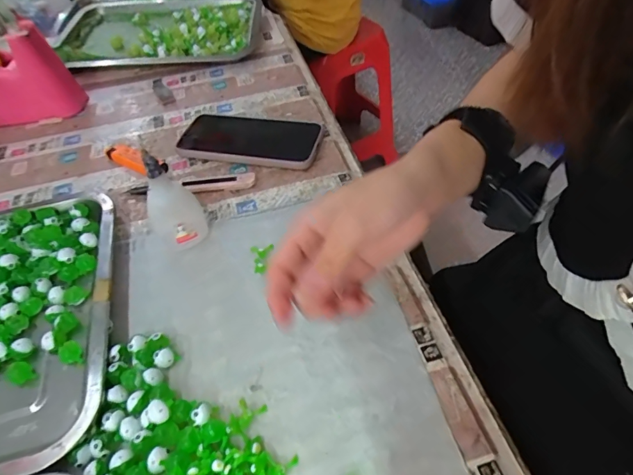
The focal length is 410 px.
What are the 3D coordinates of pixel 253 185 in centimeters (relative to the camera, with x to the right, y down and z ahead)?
(-6.6, -5.4, 43.3)

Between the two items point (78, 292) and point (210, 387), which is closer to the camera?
point (210, 387)

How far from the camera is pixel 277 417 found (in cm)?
27.5

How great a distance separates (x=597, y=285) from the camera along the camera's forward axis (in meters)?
0.23

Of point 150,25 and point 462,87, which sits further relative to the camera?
point 462,87

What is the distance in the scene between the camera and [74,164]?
49.3 centimetres

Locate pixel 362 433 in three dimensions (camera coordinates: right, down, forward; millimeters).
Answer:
(29, 125, 262)

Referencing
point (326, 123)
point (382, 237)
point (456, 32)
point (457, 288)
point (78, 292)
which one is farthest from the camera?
point (456, 32)

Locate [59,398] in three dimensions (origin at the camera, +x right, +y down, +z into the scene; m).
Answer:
(-0.187, 0.117, 0.301)

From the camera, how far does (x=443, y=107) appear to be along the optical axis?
2.07 meters

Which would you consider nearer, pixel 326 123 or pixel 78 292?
pixel 78 292

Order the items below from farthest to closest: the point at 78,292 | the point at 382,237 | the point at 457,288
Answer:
the point at 457,288, the point at 78,292, the point at 382,237

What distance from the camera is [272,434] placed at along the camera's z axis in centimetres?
26.9

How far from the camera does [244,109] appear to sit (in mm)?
538

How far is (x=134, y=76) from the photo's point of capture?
619mm

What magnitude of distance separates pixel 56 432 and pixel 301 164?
313 mm

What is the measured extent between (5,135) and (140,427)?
481mm

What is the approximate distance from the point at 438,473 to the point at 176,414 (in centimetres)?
16.9

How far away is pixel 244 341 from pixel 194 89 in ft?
1.38

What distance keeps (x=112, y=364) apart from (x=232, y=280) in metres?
0.11

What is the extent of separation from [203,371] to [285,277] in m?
0.11

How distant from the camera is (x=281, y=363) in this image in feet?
0.99

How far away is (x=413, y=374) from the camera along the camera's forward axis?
28.5 cm
